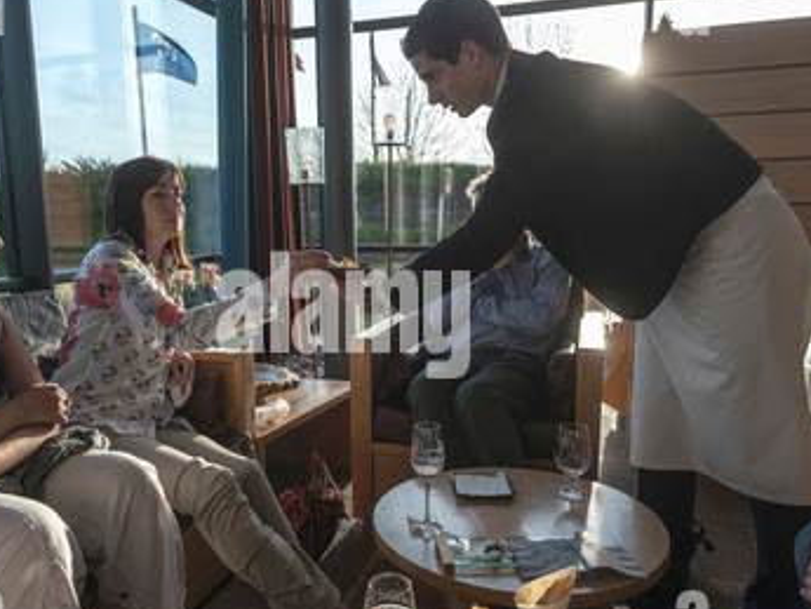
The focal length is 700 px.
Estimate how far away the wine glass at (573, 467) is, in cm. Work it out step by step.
Edge pixels: (573, 423), (573, 502)
Real size ≈ 18.0 cm
Size in the image = 502 − 423 = 79 px
Depth = focal length × real size ÷ size in the image = 700 × 18.0 ÷ 79 = 159.5 cm
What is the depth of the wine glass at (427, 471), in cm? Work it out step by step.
Edge pixels: (427, 420), (427, 538)
Real size ≈ 26.4 cm
Size in the image = 538 − 420 = 118 px
Depth = focal length × real size ÷ size in the image = 700 × 26.4 ÷ 118 = 156.6 cm
